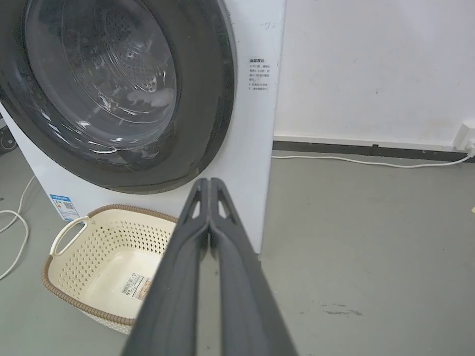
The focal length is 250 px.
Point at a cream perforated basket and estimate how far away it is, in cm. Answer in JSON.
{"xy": [99, 271], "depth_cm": 64.2}
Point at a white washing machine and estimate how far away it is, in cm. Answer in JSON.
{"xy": [131, 73], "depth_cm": 46.3}
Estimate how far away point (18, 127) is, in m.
0.533
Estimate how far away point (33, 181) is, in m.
1.019
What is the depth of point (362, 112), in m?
0.868
